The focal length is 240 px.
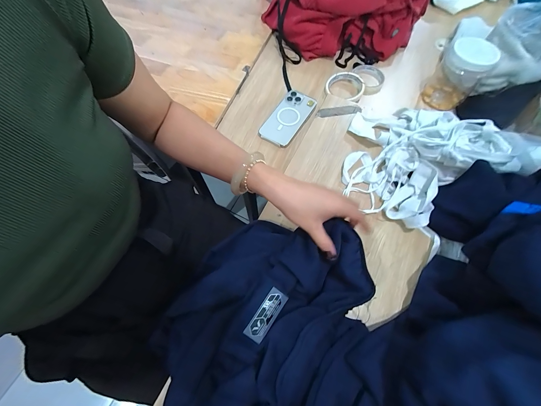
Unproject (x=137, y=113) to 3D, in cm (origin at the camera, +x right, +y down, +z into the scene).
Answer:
(-16.6, -11.2, 29.4)

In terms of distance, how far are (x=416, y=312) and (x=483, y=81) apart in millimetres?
571

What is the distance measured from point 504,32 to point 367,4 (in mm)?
303

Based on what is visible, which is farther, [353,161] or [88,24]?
[353,161]

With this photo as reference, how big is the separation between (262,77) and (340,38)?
0.806 feet

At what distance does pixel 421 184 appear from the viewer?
0.408 meters

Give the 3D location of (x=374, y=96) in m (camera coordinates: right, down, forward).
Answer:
(0.270, -0.277, 0.615)

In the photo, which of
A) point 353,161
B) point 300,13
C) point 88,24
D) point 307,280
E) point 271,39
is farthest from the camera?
point 271,39

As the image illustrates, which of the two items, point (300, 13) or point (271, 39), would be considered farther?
point (271, 39)

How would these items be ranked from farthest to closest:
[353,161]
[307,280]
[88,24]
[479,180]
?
[353,161]
[479,180]
[307,280]
[88,24]

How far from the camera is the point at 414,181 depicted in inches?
16.37

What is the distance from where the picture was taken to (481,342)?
221 millimetres

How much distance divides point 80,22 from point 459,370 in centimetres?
41.6

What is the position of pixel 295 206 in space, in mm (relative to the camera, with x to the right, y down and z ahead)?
(32, 4, 302)

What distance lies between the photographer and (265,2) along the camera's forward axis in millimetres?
777

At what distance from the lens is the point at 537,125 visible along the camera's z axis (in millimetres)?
447

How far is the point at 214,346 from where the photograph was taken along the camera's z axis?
0.988 feet

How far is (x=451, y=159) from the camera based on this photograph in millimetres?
392

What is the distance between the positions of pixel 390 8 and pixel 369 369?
798mm

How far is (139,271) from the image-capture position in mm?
329

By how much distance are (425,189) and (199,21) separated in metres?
0.777

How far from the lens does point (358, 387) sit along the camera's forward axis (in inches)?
10.47

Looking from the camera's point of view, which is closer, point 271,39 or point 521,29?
point 521,29
